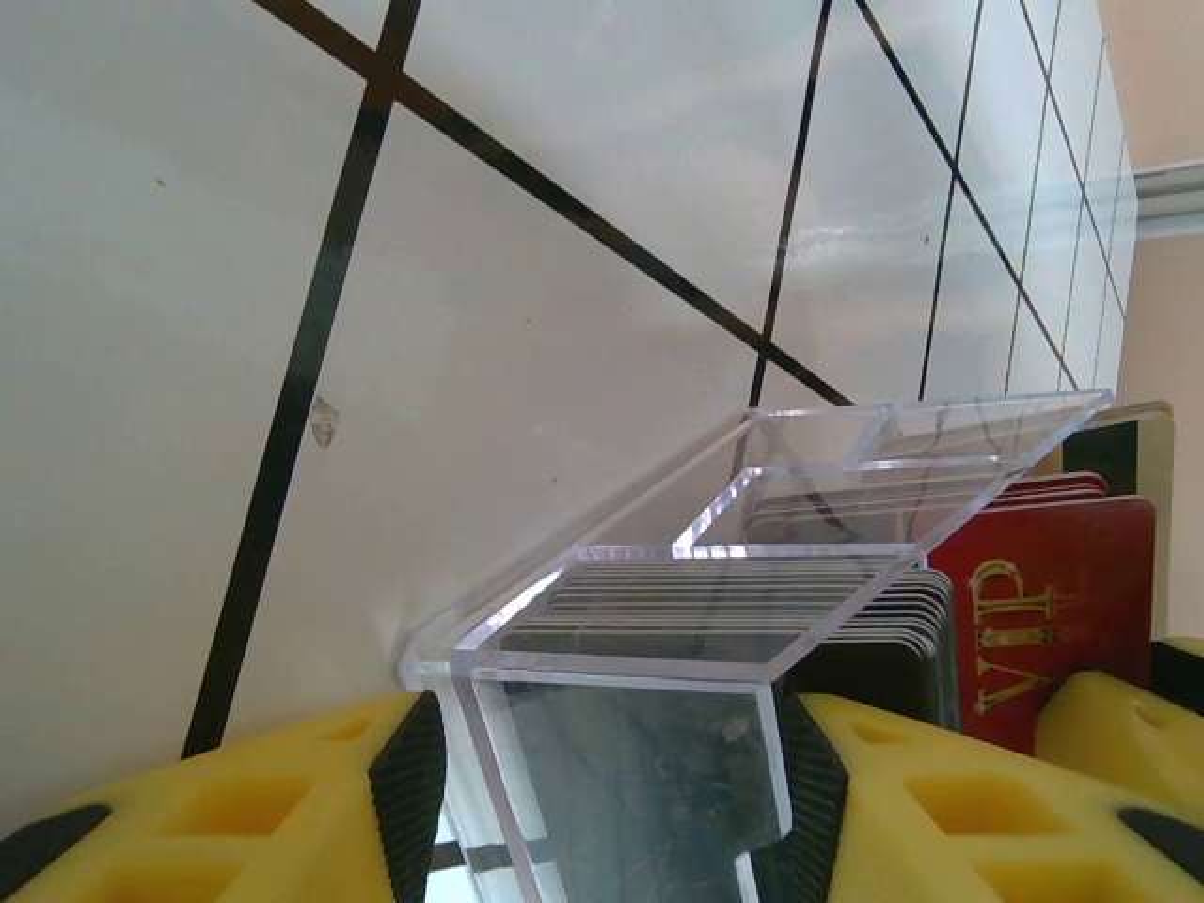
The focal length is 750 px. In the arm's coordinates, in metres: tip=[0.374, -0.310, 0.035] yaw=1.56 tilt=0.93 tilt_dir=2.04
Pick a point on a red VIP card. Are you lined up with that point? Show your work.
Red VIP card: at (1050, 578)
Spot straight below the gripper: (609, 726)
Error right in the picture ≈ 0.059 m
Error up in the picture ≈ 0.014 m
Picture right, in the arm's axes = (cos(yaw), sin(yaw)) = (cos(1.56), sin(1.56)) = (0.011, 1.000)
Picture up, in the arm's axes = (-sin(yaw), cos(yaw)) = (-1.000, 0.011)
Move = error right * picture right + error up * picture up = 0.059 * (0.011, 1.000) + 0.014 * (-1.000, 0.011) = (-0.013, 0.059) m
New position = tip + move = (0.374, -0.310) + (-0.013, 0.059) = (0.361, -0.251) m
Distance to move = sqrt((-0.013)^2 + 0.059^2) = 0.060 m
Lined up (within 0.02 m)? 0.060 >= 0.02, so no
